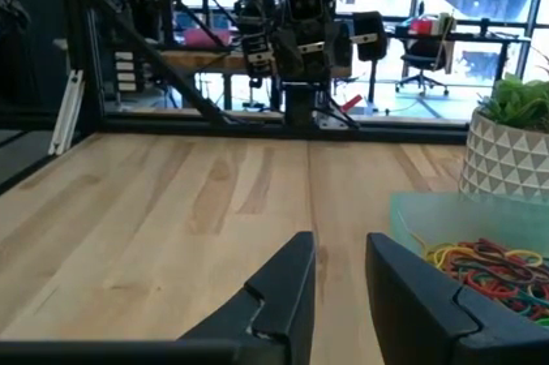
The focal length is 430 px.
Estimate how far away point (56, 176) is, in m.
0.561
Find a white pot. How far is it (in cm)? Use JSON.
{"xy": [524, 164], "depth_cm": 41.6}
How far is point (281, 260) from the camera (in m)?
0.088
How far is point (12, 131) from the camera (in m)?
0.762
